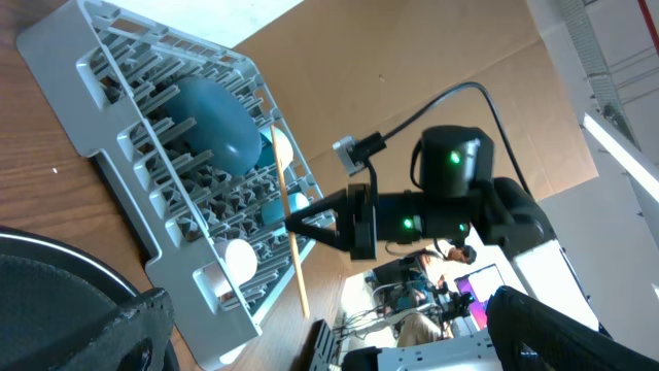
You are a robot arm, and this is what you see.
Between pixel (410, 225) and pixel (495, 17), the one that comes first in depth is pixel (410, 225).
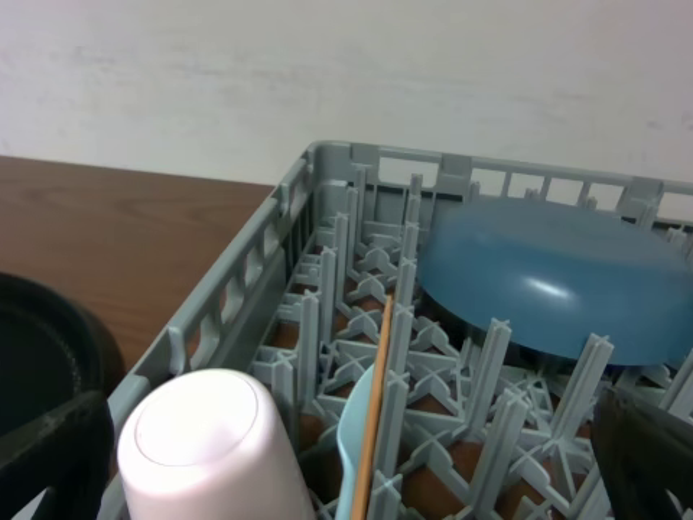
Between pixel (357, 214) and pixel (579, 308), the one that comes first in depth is pixel (579, 308).
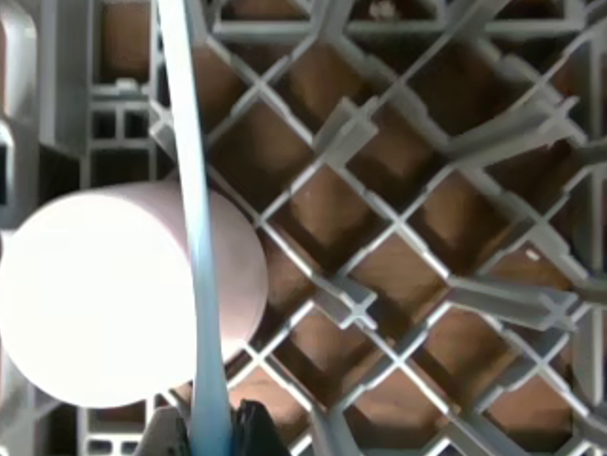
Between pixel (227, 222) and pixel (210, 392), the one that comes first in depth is pixel (210, 392).
